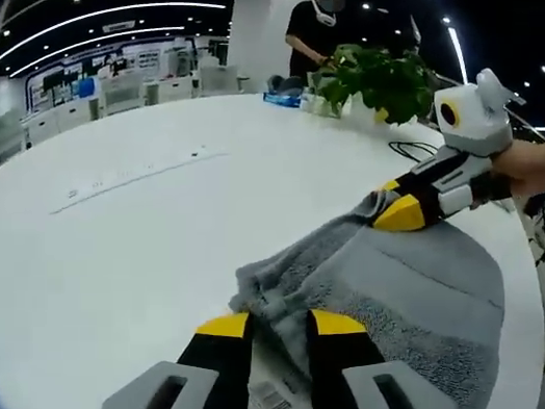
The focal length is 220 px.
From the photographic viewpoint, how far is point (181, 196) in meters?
0.238

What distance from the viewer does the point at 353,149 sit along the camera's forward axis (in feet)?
1.438

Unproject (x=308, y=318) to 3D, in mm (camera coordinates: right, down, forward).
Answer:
(18, 61, 106)

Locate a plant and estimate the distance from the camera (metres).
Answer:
[380,77], 0.471 metres

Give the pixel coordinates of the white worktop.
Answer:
(120, 241)

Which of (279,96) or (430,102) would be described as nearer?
(430,102)

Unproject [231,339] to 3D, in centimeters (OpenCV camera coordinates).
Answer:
(-1.8, 5.6, 7.8)

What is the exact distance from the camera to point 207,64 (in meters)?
2.617

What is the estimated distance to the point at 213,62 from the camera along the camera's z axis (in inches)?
103.65

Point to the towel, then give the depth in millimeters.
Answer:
(400,283), 135 millimeters

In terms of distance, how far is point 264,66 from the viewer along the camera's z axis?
261.1 cm

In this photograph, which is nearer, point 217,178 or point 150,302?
point 150,302

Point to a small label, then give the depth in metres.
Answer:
(271, 402), 0.083 metres

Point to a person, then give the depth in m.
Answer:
(313, 29), 1.126 m

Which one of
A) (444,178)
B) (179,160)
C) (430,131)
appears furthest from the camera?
(430,131)

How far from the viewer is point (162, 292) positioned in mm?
138

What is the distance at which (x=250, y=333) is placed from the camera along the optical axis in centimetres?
9.4

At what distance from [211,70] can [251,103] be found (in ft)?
6.657

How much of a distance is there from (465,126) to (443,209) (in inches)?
3.34

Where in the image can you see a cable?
[413, 150]

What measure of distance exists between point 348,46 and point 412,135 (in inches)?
17.83

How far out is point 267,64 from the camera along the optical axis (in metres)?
2.565

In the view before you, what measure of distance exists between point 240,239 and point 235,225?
0.067 ft
